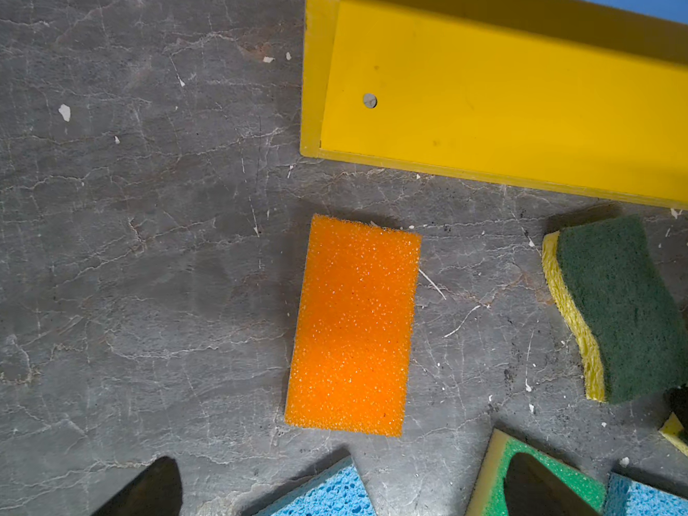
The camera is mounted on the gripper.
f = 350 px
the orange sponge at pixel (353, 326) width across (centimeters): 7
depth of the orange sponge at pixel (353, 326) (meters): 0.20
